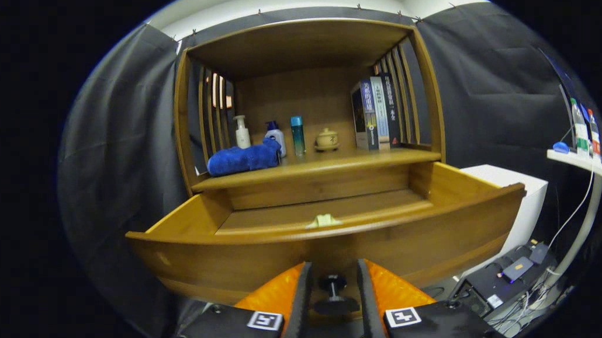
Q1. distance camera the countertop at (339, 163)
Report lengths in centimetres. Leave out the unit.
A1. 36.5

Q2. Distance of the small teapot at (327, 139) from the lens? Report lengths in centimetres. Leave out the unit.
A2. 61.3

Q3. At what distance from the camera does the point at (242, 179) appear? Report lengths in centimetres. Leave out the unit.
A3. 36.9

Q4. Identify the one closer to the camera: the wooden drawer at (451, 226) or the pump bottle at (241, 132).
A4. wooden drawer

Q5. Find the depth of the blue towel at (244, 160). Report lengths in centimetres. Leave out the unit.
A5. 42.8

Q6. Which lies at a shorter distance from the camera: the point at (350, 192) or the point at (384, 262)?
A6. point at (384, 262)

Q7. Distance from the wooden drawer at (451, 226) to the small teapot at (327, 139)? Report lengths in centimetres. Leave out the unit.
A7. 51.7

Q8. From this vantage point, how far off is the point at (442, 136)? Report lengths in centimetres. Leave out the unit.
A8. 31.9

